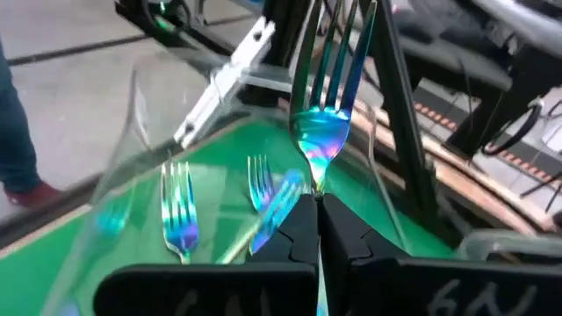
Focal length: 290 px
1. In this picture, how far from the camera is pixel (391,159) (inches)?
Pixel (391,159) sits about 12.4 inches away.
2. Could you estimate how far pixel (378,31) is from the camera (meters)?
I'd say 0.228 meters.
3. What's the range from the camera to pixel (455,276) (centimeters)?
Approximately 3.4 centimeters.
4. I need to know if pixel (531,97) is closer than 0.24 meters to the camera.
no
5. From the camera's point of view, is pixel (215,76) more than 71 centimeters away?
no
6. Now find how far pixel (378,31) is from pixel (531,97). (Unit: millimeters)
Just about 508 millimeters.
